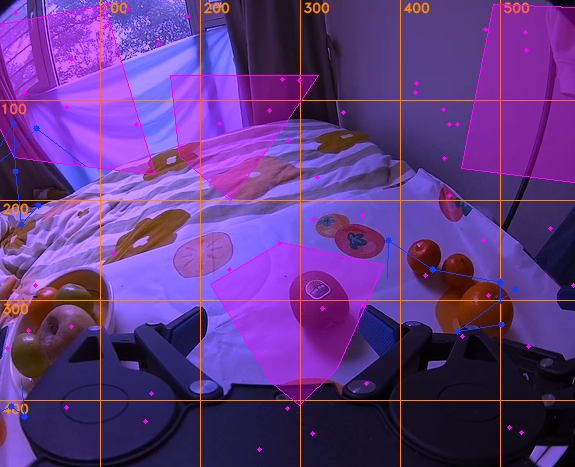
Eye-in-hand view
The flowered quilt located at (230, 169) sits 91.7 cm from the camera.
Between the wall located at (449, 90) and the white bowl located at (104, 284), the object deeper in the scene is the wall.
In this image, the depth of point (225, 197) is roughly 76.8 cm.
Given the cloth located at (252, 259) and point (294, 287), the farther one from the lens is the cloth located at (252, 259).
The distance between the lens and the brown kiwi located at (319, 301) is 21.7 cm.
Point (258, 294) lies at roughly 27.5 cm from the camera.
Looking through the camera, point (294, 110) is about 137.1 cm away.
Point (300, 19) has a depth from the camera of 100.7 cm.
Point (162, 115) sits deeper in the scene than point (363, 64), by 32.3 cm.
